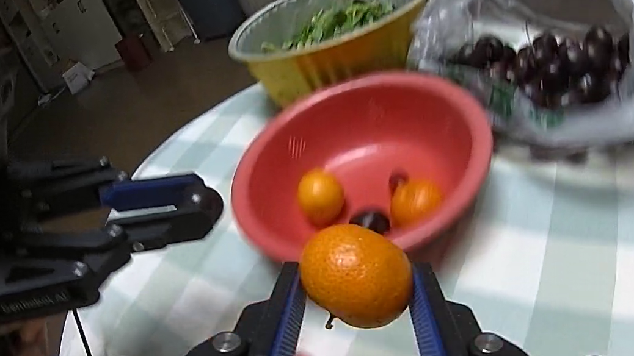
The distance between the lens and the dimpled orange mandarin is 10.1 cm.
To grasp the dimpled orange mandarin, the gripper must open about 3.5 cm.
